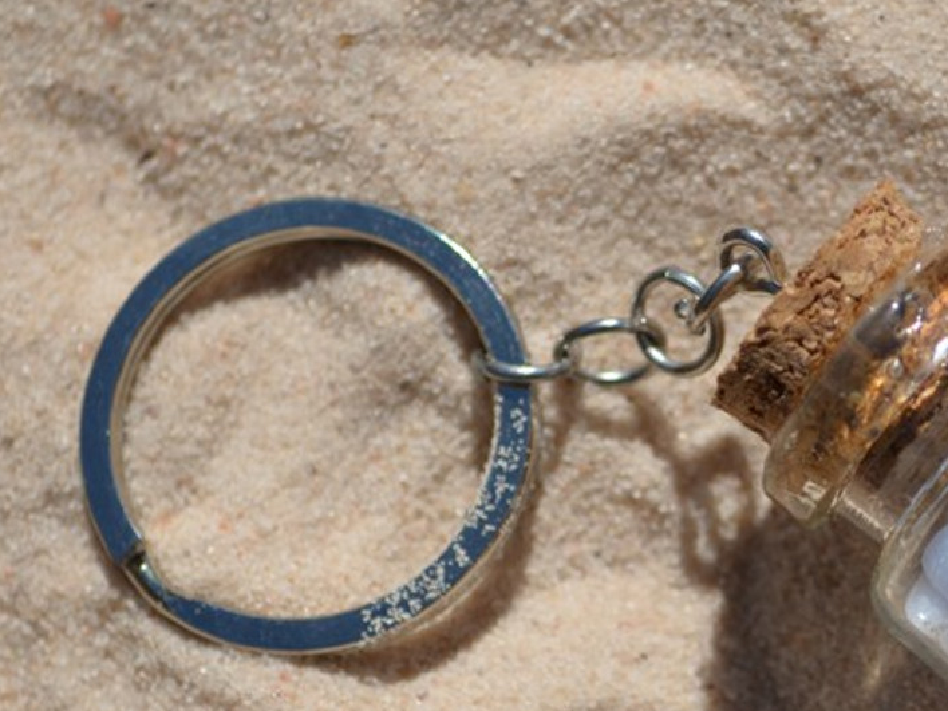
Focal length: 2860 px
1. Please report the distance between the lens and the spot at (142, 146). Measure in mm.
Looks like 173 millimeters.
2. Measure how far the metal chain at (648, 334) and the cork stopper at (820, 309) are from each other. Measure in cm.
About 1.5 centimeters.
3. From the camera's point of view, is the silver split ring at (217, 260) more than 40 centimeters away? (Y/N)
N.
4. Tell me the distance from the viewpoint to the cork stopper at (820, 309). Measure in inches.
Roughly 6.0 inches from the viewpoint.
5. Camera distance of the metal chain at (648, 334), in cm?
That's 16.3 centimeters.
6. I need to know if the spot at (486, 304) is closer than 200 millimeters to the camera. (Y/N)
Y.
